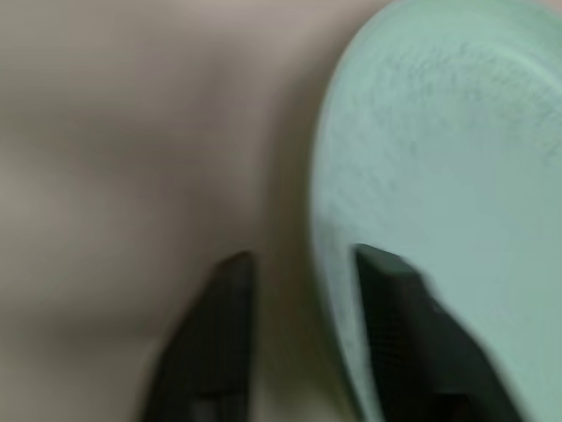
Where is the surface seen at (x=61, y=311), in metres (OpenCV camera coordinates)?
(-0.049, 0.023, 0.089)

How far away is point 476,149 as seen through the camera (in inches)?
6.28

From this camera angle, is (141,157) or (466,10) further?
(466,10)

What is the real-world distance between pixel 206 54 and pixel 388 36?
0.064 meters

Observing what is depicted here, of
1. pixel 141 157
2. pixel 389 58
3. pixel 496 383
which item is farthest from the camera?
pixel 389 58

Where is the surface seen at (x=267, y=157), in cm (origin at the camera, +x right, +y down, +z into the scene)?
(-0.4, -1.6, 11.9)

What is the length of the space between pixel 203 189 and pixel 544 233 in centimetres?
14.0

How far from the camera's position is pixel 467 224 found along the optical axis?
0.147 meters

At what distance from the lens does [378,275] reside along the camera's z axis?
0.084 m

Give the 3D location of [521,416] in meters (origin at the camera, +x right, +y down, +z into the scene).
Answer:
(0.037, 0.031, 0.063)

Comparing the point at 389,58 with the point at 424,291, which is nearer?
the point at 424,291

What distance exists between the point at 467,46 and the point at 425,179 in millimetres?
61

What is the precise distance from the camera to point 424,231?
0.444ft

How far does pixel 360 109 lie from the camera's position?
0.133 m

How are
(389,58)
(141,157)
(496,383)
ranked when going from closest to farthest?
1. (496,383)
2. (141,157)
3. (389,58)

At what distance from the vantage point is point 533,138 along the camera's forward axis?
6.95 inches

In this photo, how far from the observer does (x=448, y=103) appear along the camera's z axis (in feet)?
0.509

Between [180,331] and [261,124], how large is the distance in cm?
6.9

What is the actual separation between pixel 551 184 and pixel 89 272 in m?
0.180

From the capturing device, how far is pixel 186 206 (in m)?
0.104

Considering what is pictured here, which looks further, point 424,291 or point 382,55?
point 382,55

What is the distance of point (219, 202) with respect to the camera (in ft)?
0.355

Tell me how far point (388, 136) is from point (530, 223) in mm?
75
